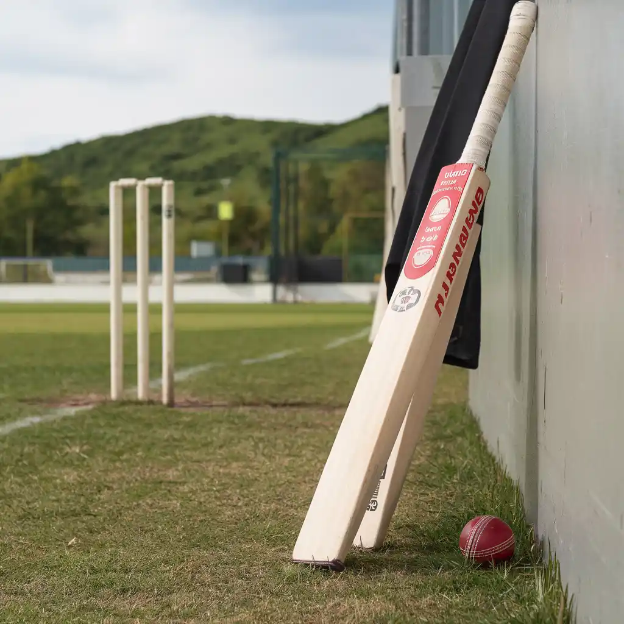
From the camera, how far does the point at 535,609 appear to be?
75.4 inches

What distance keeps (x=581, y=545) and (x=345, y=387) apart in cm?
474

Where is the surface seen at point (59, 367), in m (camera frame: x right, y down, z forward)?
(-2.20, 0.48, 8.02)

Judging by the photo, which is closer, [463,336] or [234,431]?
[463,336]

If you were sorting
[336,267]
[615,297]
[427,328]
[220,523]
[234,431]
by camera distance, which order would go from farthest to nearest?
1. [336,267]
2. [234,431]
3. [220,523]
4. [427,328]
5. [615,297]

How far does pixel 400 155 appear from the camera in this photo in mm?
7930

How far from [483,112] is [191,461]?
1.98 meters

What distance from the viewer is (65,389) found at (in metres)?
6.32

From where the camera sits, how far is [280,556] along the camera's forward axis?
2.41 metres

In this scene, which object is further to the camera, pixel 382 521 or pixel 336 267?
pixel 336 267

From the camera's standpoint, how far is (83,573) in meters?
2.27

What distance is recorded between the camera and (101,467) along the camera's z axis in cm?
370

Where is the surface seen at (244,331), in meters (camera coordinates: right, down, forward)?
(-1.03, 0.29, 14.10)

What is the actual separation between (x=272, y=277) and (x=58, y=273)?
15009 mm

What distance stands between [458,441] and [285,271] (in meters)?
27.8

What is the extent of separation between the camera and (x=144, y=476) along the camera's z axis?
3.54 m

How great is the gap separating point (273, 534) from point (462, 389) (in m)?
4.11

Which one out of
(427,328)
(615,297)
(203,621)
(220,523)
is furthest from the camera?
(220,523)

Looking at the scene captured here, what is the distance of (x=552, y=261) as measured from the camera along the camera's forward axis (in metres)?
2.22

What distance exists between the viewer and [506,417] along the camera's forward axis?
326 centimetres

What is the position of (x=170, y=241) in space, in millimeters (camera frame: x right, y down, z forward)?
(-790, -396, 5133)

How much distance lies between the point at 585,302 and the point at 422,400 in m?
0.79

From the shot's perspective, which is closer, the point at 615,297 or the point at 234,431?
the point at 615,297
